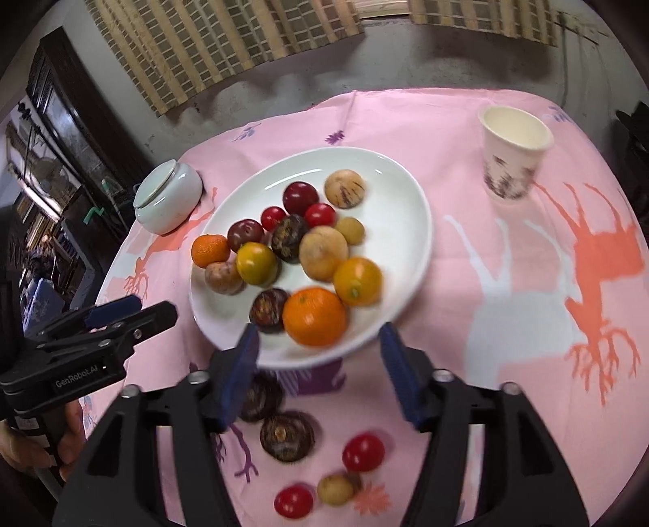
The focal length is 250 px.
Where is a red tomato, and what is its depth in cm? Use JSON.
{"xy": [364, 453], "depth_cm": 12.9}
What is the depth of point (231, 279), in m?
0.235
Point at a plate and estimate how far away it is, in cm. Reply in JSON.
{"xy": [393, 211], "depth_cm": 23.5}
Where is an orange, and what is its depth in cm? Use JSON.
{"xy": [314, 317], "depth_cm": 17.0}
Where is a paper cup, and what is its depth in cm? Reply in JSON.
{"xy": [514, 148], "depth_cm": 13.9}
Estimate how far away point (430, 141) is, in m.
0.265
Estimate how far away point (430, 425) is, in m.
0.061
